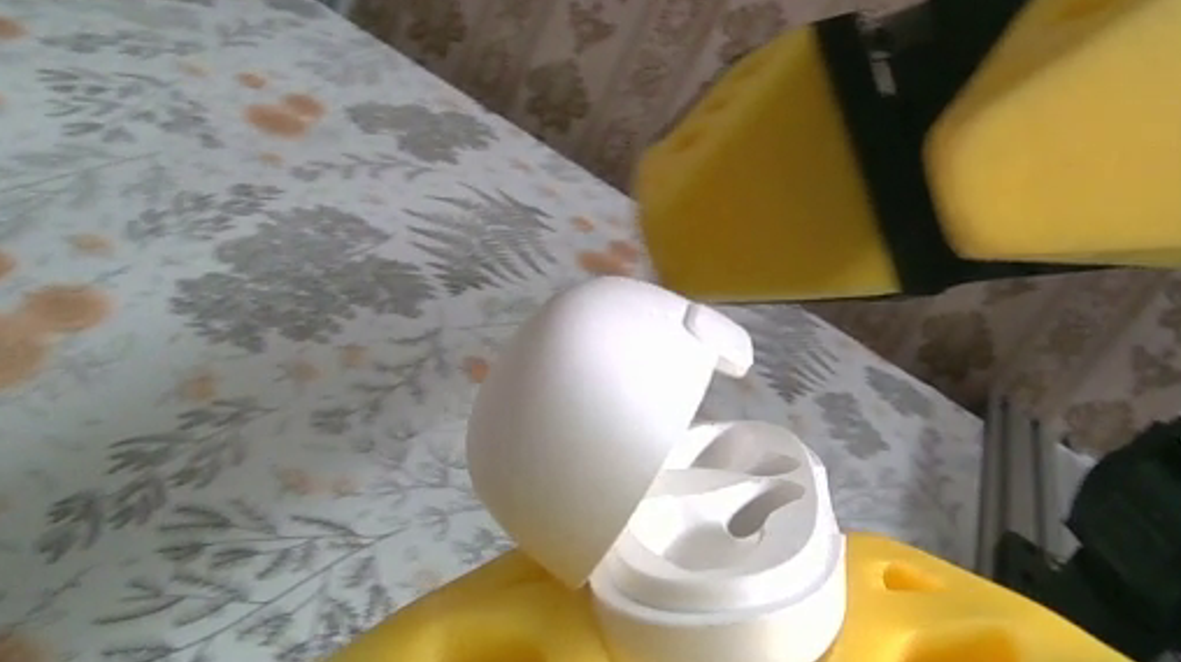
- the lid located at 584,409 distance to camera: 7 cm
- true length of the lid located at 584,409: 2 cm
